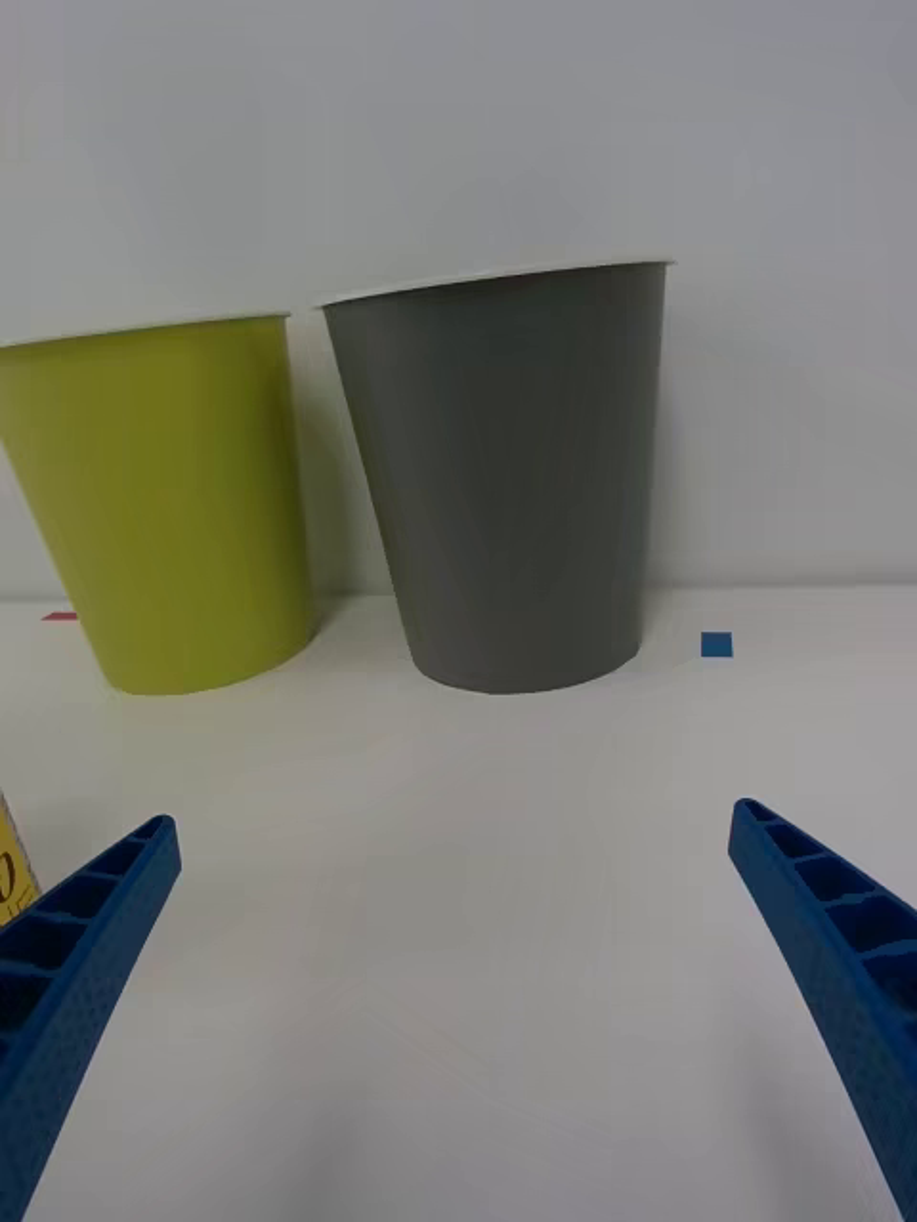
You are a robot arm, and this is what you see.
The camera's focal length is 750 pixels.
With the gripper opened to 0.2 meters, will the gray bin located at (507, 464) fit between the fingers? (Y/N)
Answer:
Y.
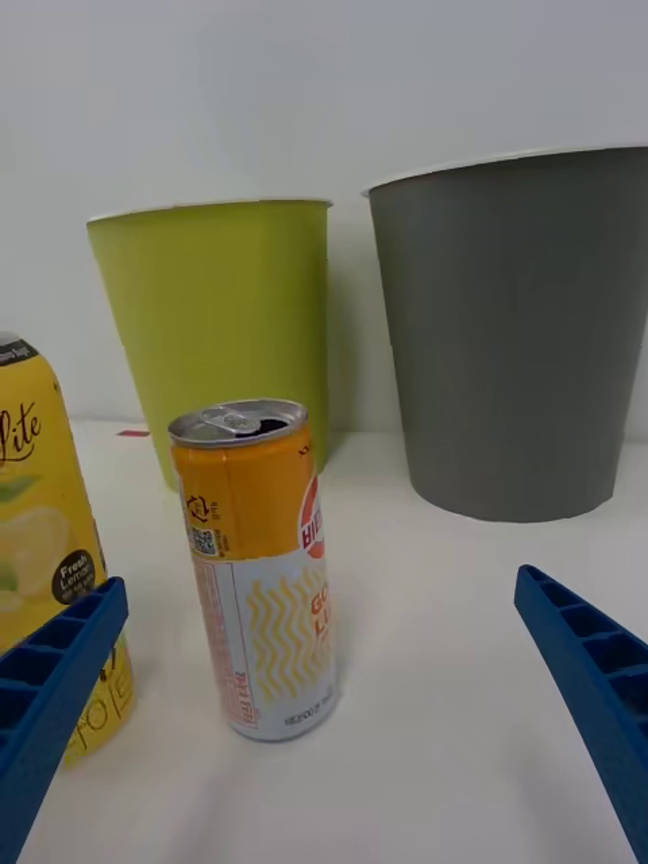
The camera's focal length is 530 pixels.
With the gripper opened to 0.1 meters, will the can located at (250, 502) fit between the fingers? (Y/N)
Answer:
Y.
